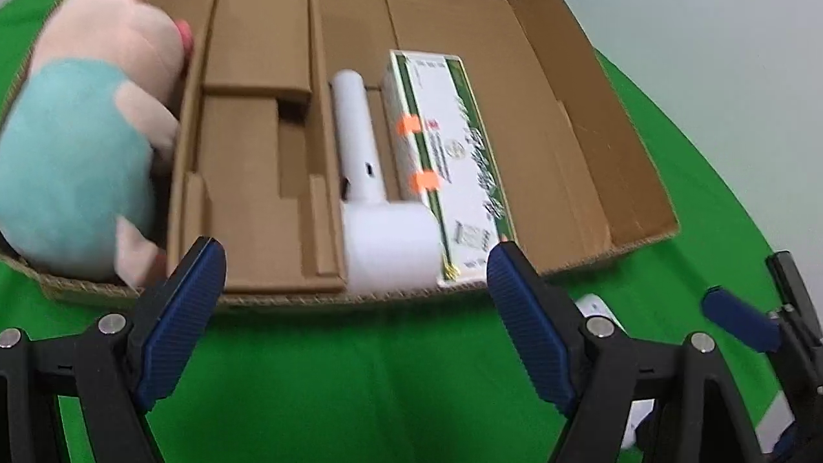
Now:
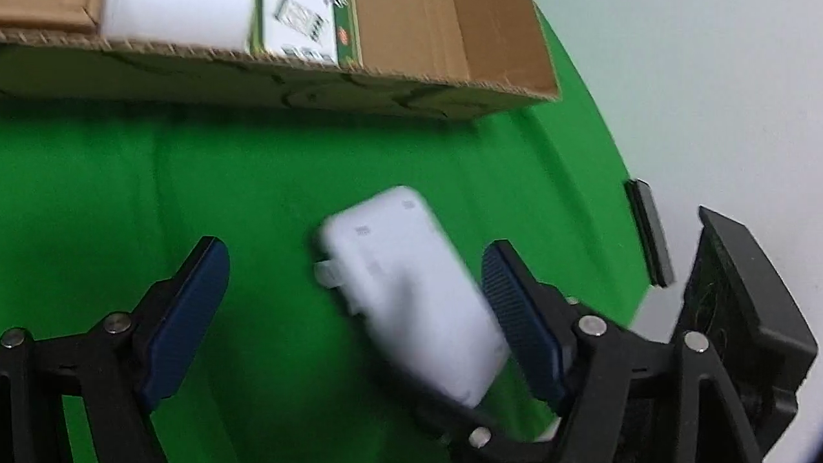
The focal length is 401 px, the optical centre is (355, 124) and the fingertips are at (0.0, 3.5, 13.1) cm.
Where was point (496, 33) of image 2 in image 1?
[623, 186]
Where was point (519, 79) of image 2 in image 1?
[648, 219]
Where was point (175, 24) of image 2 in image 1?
[395, 271]
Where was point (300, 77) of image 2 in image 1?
[481, 288]
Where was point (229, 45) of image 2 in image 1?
[434, 280]
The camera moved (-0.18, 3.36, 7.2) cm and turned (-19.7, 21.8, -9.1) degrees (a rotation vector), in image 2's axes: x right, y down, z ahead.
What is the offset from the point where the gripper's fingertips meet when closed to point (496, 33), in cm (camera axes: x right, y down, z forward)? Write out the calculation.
Same point in image 1: (623, 186)
Lens distortion: too large to triangulate
Depth ≈ 27.7 cm
Right of the camera ≈ 10.4 cm
Down from the camera ≈ -6.6 cm
From the fingertips = (right, down, depth) − fingertips = (10.4, -6.6, 27.7) − (0.0, 3.5, 13.1) = (10.4, -10.1, 14.6) cm
Between the fingers? no
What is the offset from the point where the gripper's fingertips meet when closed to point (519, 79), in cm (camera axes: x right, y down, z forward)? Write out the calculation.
Same point in image 1: (648, 219)
Lens distortion: too large to triangulate
Depth ≈ 26.1 cm
Right of the camera ≈ 11.4 cm
Down from the camera ≈ -3.1 cm
From the fingertips = (right, down, depth) − fingertips = (11.4, -3.1, 26.1) − (0.0, 3.5, 13.1) = (11.4, -6.6, 13.0) cm
Between the fingers? no
